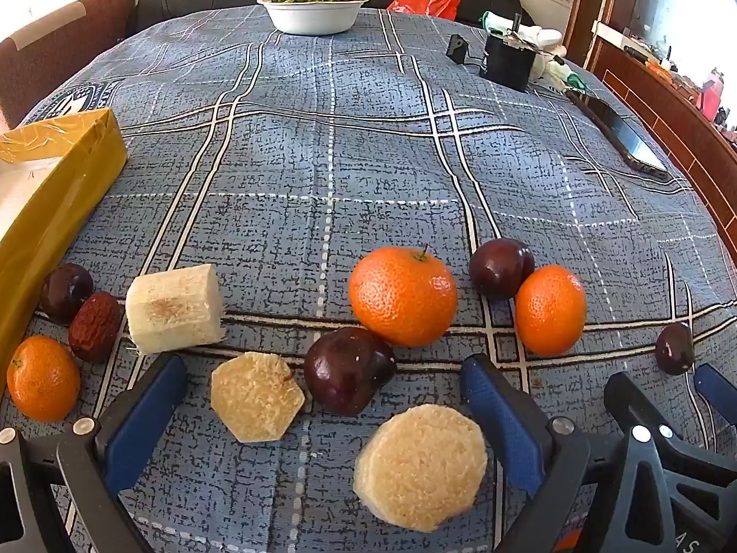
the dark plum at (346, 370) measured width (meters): 0.028
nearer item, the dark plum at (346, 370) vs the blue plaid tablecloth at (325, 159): dark plum
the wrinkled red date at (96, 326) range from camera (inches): 4.1
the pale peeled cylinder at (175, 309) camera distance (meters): 0.095
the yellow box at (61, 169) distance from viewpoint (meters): 0.128
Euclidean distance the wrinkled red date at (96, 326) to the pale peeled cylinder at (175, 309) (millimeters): 44
